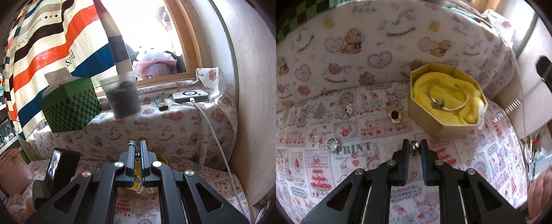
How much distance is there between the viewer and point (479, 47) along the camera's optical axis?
0.138m

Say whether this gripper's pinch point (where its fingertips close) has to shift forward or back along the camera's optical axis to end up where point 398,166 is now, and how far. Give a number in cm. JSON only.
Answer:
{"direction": "back", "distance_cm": 5.2}

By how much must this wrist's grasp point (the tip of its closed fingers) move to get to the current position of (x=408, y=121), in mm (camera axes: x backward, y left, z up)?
(-20, 7, 26)

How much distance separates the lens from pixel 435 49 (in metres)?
0.142

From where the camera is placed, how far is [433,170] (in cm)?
7.3

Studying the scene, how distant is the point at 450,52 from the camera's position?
151 millimetres

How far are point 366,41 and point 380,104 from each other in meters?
0.094

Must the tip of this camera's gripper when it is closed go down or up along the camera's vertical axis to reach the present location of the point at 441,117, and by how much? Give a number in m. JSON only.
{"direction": "up", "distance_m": 0.031}

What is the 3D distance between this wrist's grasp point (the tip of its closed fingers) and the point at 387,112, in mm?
57

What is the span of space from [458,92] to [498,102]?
229 millimetres

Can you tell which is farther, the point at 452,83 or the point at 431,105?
the point at 452,83

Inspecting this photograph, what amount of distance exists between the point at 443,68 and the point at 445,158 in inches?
5.94

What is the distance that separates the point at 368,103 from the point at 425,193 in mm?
149

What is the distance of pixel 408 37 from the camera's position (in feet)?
0.376

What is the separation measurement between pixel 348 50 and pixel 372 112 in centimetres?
9.6

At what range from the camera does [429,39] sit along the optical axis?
123 mm

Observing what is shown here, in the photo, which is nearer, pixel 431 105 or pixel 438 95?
pixel 431 105

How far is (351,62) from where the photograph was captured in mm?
118

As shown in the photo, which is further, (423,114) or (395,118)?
(395,118)

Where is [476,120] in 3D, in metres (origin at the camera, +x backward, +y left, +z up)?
(-0.119, -0.081, -0.007)

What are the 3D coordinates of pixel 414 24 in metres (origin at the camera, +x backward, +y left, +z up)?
(-0.096, -0.001, 0.114)

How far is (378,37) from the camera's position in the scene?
0.333 ft

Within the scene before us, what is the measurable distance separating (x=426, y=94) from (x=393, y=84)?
64 mm

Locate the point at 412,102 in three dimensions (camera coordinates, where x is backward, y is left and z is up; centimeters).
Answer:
(-12.7, 0.1, 1.5)

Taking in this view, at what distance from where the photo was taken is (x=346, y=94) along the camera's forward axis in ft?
0.492
